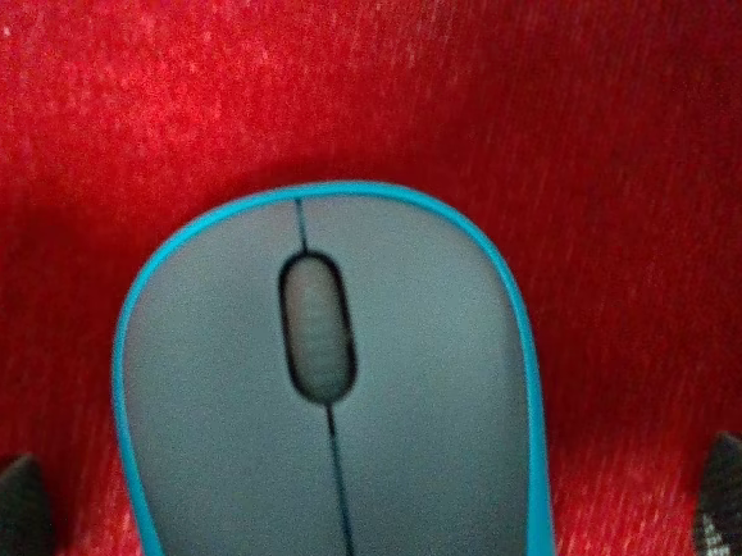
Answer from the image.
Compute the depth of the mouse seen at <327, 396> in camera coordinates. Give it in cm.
9.7 cm
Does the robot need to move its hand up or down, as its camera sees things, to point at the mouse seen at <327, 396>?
Up
